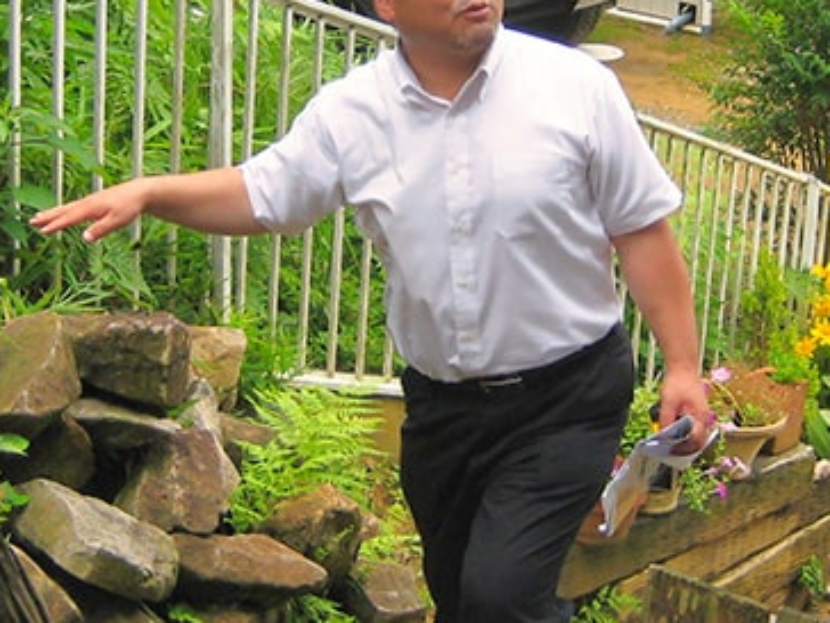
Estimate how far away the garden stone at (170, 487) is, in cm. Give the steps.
Edge pixels: (210, 431), (158, 528)
Actual size ≈ 22.5 cm
Apparent size = sqrt((210 - 158)^2 + (528 - 431)^2) = 110 px
Focal length ≈ 2110 px
Depth = focal length * actual size / apparent size = 2110 * 22.5 / 110 = 431.6 cm
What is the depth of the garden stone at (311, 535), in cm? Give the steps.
Edge pixels: (274, 507), (353, 568)
Actual size ≈ 21.5 cm
Apparent size = sqrt((353 - 274)^2 + (568 - 507)^2) = 100 px
Depth = focal length * actual size / apparent size = 2110 * 21.5 / 100 = 453.6 cm
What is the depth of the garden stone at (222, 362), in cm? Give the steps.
Edge pixels: (223, 325), (224, 408)
Actual size ≈ 19.6 cm
Apparent size = sqrt((224 - 223)^2 + (408 - 325)^2) = 83 px
Depth = focal length * actual size / apparent size = 2110 * 19.6 / 83 = 498.3 cm
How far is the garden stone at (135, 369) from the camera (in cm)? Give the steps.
Edge pixels: (74, 361), (191, 361)
Actual size ≈ 24.2 cm
Apparent size = 191 - 74 = 117 px
Depth = focal length * actual size / apparent size = 2110 * 24.2 / 117 = 436.4 cm
